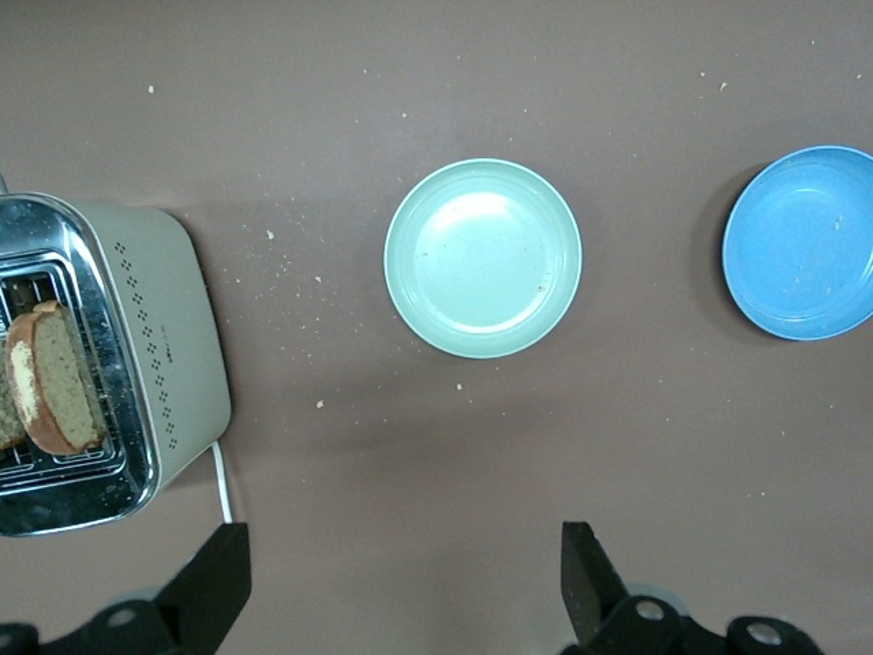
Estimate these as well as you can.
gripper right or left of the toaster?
right
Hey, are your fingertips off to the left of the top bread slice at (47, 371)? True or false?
False.
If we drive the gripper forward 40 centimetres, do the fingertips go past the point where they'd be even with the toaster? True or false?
True.
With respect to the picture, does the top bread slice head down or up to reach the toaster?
up
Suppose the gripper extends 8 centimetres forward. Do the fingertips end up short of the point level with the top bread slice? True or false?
True.
